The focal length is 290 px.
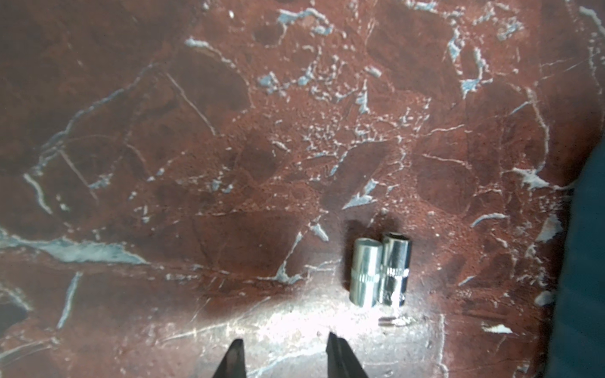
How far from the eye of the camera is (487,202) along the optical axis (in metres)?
0.13

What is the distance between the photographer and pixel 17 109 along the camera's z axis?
92 mm

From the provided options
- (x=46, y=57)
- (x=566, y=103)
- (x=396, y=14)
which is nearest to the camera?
(x=46, y=57)

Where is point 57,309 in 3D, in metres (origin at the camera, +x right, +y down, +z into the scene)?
(-0.091, 0.042, 0.103)

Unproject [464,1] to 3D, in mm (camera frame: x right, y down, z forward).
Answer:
(63, -69, 116)

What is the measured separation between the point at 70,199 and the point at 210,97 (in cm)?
6.0

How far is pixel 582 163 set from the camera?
0.14m

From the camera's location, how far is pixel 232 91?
0.342 feet

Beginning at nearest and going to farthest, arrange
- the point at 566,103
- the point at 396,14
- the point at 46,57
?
the point at 46,57 → the point at 396,14 → the point at 566,103

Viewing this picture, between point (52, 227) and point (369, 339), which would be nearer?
point (52, 227)

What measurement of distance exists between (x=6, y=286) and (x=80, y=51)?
0.271ft

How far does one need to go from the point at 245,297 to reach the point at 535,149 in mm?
138

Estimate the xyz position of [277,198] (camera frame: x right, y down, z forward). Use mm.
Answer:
(-10, 3, 113)

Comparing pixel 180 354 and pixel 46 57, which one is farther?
pixel 180 354

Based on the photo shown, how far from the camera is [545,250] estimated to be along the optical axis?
14.1cm

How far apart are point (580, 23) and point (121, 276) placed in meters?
0.21

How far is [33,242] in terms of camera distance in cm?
9.8

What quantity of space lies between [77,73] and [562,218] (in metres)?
0.21

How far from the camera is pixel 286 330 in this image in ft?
0.40

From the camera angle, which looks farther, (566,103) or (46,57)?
(566,103)

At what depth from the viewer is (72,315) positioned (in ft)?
0.34

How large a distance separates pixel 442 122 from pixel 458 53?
0.03 metres

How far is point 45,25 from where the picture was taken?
0.09 m
